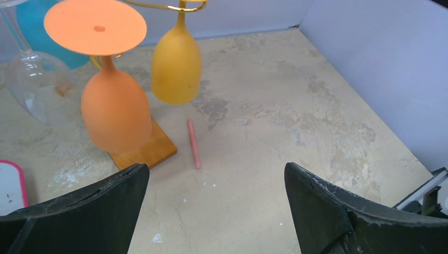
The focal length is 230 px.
> Does the stem near (11, 22) appear on the right-hand side relative to the gripper? Answer yes or no.
No
> Along the gripper's axis, how far is the stem near (11, 22) ahead of the jaws (cm)? Tell me briefly.
14.6 centimetres.
